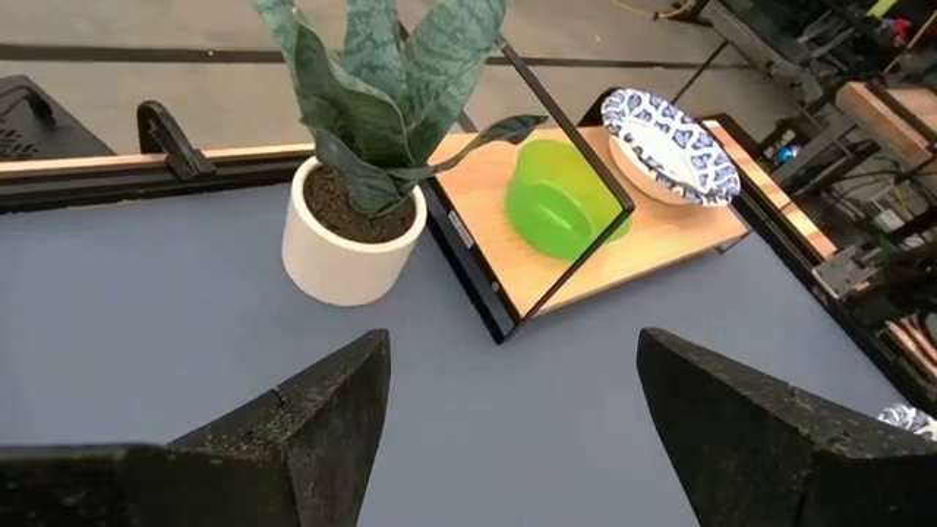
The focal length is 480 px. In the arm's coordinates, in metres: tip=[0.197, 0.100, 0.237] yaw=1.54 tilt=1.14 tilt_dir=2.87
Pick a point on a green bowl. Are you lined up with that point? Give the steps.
Green bowl: pixel (564, 207)
Where the gripper would land if lowered vertically: below the picture
Offset right in the picture ≈ 0.126 m
Offset up in the picture ≈ 0.234 m
Picture right, in the arm's axes = (cos(yaw), sin(yaw)) = (cos(1.54), sin(1.54)) = (0.031, 1.000)
Picture up, in the arm's axes = (-sin(yaw), cos(yaw)) = (-1.000, 0.031)
Move = offset right × picture right + offset up × picture up = 0.126 × (0.031, 1.000) + 0.234 × (-1.000, 0.031) = (-0.230, 0.133) m
Target = tip + move = (0.197, 0.100) + (-0.230, 0.133) = (-0.033, 0.233) m
Distance to move = √((-0.230)² + 0.133²) = 0.266 m
Lined up (within 0.02 m)? 0.266 ≥ 0.02, so no
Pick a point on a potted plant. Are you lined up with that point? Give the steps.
Potted plant: pixel (356, 246)
Where the gripper would land if lowered vertically: below the picture
Offset right in the picture ≈ -0.021 m
Offset up in the picture ≈ 0.163 m
Picture right, in the arm's axes = (cos(yaw), sin(yaw)) = (cos(1.54), sin(1.54)) = (0.031, 1.000)
Picture up, in the arm's axes = (-sin(yaw), cos(yaw)) = (-1.000, 0.031)
Move = offset right × picture right + offset up × picture up = -0.021 × (0.031, 1.000) + 0.163 × (-1.000, 0.031) = (-0.164, -0.016) m
Target = tip + move = (0.197, 0.100) + (-0.164, -0.016) = (0.033, 0.084) m
Distance to move = √((-0.164)² + (-0.016)²) = 0.165 m
Lined up (within 0.02 m)? 0.165 ≥ 0.02, so no
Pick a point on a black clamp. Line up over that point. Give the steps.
Black clamp: pixel (164, 139)
Where the gripper would land if lowered vertically: below the picture
Offset right in the picture ≈ -0.171 m
Offset up in the picture ≈ 0.252 m
Picture right, in the arm's axes = (cos(yaw), sin(yaw)) = (cos(1.54), sin(1.54)) = (0.031, 1.000)
Picture up, in the arm's axes = (-sin(yaw), cos(yaw)) = (-1.000, 0.031)
Move = offset right × picture right + offset up × picture up = -0.171 × (0.031, 1.000) + 0.252 × (-1.000, 0.031) = (-0.257, -0.163) m
Target = tip + move = (0.197, 0.100) + (-0.257, -0.163) = (-0.060, -0.063) m
Distance to move = √((-0.257)² + (-0.163)²) = 0.304 m
Lined up before moving (within 0.02 m)? 0.304 ≥ 0.02, so no
